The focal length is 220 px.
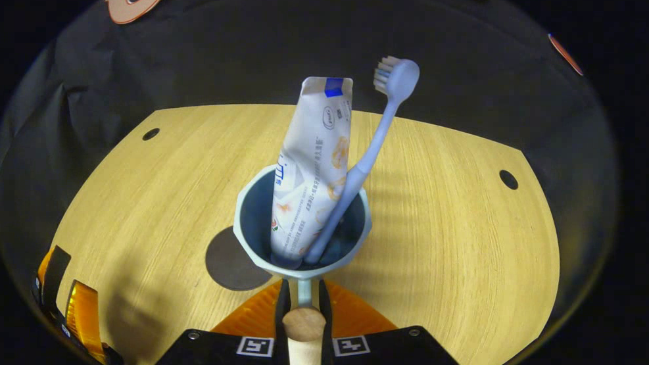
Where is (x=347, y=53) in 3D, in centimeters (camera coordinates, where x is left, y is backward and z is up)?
(-4.6, -28.9, 24.3)

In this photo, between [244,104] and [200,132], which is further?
[244,104]

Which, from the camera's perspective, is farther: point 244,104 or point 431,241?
point 244,104

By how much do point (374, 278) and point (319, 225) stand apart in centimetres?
13.6

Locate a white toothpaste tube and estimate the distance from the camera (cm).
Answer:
(313, 166), 10.1 cm

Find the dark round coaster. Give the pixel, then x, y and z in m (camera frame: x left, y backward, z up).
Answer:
(229,268), at (0.105, -0.203, -0.111)

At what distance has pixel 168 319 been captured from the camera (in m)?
0.146

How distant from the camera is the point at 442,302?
0.581ft

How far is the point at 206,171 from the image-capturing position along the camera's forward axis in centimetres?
30.3

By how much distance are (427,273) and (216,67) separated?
0.536 m

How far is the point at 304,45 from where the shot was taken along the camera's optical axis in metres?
0.285

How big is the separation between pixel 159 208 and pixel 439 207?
419mm

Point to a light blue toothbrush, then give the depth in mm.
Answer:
(371, 155), 120 mm

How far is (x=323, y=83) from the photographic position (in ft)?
0.282

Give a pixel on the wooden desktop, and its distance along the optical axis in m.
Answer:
[456, 231], 0.239 m

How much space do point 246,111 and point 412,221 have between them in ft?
1.328

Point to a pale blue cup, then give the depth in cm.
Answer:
(305,273), 10.6 cm

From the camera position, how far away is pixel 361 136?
0.366 meters

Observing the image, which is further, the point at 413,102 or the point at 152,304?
the point at 413,102

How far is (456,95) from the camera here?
30.4 centimetres

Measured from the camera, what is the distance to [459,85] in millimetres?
281

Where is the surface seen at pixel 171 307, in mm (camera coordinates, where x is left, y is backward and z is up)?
(178, -159, -171)
